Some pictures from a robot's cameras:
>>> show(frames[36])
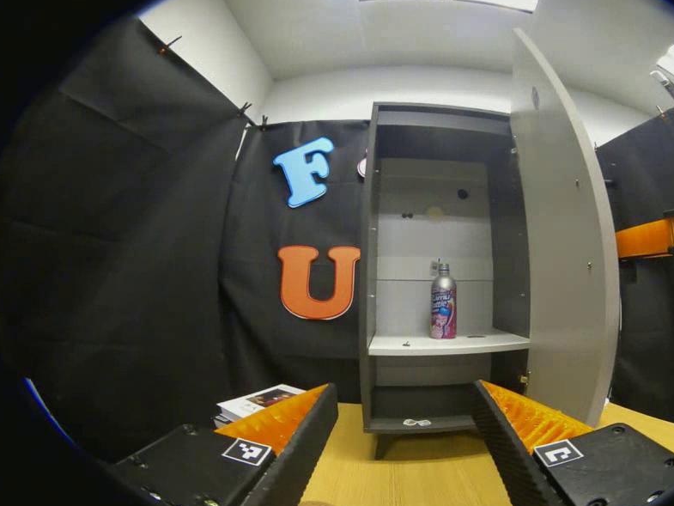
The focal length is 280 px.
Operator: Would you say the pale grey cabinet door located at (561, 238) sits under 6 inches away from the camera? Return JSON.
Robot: {"answer": false}
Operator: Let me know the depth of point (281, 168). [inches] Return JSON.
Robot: {"answer_in": 45.8}
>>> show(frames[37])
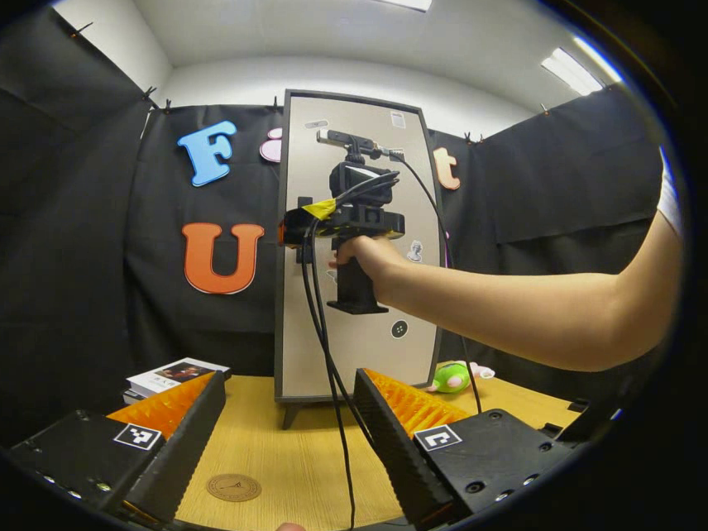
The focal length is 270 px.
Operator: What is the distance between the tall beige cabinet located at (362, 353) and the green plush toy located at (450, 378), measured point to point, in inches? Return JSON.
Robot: {"answer_in": 13.0}
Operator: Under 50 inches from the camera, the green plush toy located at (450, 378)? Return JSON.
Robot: {"answer": true}
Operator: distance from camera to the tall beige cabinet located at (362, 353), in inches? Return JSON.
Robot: {"answer_in": 20.7}
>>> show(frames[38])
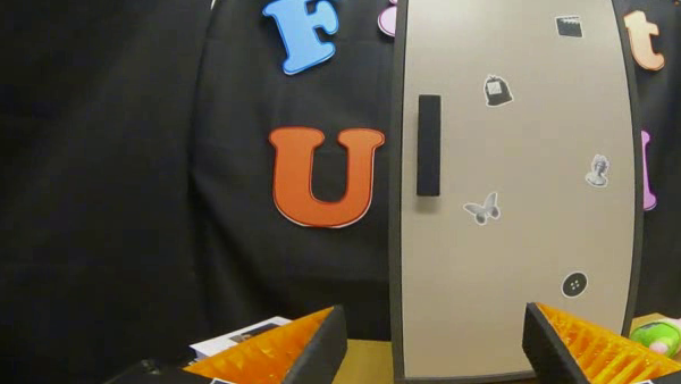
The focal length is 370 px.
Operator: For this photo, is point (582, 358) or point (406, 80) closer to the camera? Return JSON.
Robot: {"answer": "point (582, 358)"}
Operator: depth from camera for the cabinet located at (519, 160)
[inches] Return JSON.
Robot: {"answer_in": 17.3}
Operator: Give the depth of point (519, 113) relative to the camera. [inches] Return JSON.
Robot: {"answer_in": 17.4}
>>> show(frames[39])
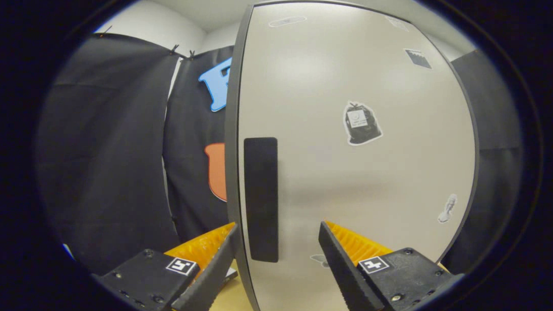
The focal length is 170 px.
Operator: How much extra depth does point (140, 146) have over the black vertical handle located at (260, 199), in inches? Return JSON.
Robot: {"answer_in": 17.7}
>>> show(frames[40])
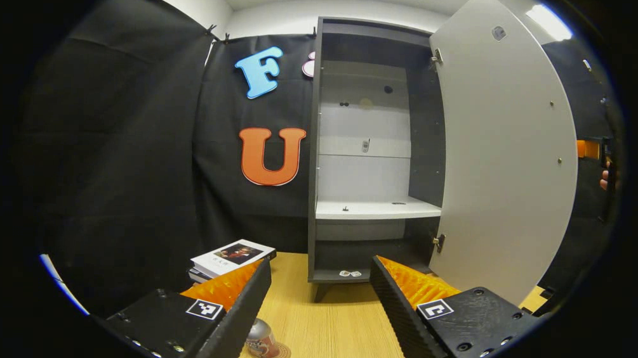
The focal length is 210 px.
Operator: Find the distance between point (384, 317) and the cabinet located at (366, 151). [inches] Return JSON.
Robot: {"answer_in": 24.0}
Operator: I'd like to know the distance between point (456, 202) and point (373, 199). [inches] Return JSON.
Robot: {"answer_in": 11.0}
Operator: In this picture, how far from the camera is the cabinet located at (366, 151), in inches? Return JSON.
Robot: {"answer_in": 27.3}
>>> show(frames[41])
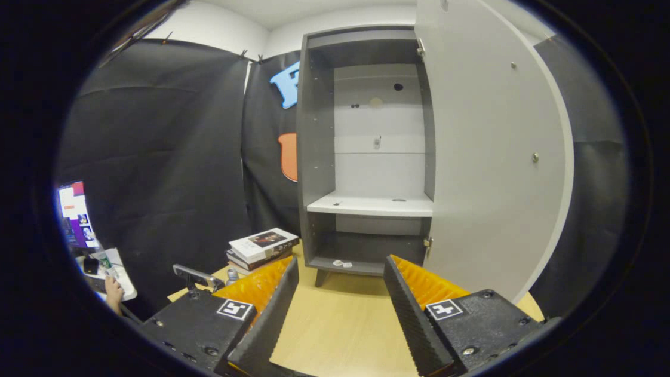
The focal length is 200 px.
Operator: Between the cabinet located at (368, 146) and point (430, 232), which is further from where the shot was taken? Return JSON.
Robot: {"answer": "cabinet located at (368, 146)"}
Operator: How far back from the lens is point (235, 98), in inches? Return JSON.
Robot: {"answer_in": 39.7}
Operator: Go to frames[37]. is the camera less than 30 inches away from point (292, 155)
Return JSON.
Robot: {"answer": true}
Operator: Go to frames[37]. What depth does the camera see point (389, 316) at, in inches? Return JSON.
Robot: {"answer_in": 21.3}
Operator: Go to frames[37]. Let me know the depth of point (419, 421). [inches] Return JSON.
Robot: {"answer_in": 3.9}
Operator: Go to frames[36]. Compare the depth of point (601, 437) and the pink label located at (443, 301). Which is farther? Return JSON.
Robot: {"answer": "pink label located at (443, 301)"}
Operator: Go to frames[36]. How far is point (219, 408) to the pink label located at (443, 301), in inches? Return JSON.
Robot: {"answer_in": 24.9}
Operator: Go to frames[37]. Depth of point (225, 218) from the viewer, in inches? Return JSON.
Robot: {"answer_in": 34.7}
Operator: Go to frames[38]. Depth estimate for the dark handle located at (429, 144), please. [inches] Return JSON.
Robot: {"answer_in": 18.1}
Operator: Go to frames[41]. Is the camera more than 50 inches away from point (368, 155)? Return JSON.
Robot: {"answer": false}
